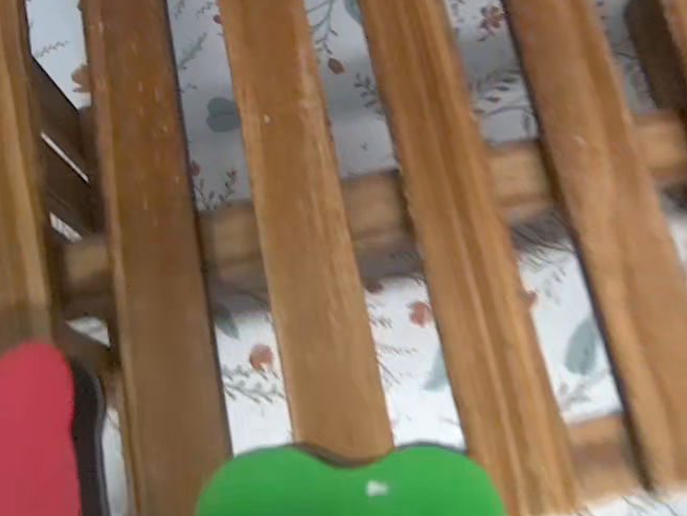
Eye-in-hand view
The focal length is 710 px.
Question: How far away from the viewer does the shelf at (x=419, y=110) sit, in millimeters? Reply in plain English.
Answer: Seen from the camera, the shelf at (x=419, y=110) lies at a depth of 196 millimeters.

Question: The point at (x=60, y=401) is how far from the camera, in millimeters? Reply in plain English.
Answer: From where the picture was taken, the point at (x=60, y=401) is about 155 millimeters away.

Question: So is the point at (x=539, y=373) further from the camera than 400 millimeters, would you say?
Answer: no

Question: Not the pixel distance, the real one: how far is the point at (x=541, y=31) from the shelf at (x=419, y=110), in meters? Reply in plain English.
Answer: The point at (x=541, y=31) and the shelf at (x=419, y=110) are 0.040 meters apart.

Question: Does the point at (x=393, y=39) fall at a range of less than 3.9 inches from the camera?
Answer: no

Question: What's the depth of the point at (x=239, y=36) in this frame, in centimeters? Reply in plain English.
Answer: The range from the camera to the point at (x=239, y=36) is 20.4 centimeters.

